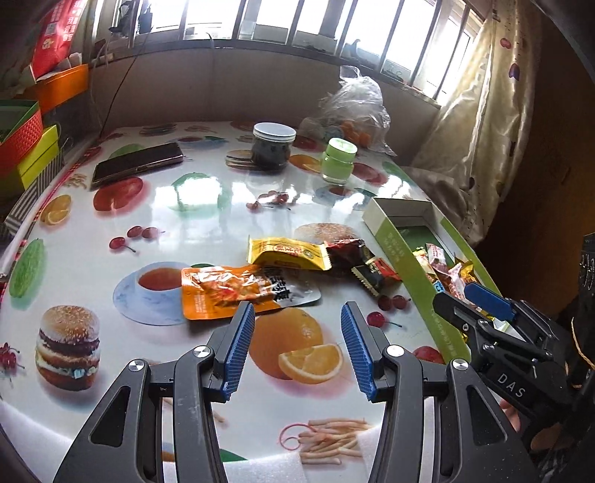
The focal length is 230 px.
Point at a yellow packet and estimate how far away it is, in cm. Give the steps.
Position in the image: (279, 252)
Edges: (248, 248), (328, 257)
Span in the image = √((328 - 248)² + (257 - 248)²) = 81 px
Physical span ≈ 8.0 cm
Depth = focal length × physical span / span in the image = 230 × 8.0 / 81 = 22.7 cm
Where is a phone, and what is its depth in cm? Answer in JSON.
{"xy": [122, 167], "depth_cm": 26.9}
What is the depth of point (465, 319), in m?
0.118
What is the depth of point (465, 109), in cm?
52.5
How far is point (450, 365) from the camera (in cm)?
6.3
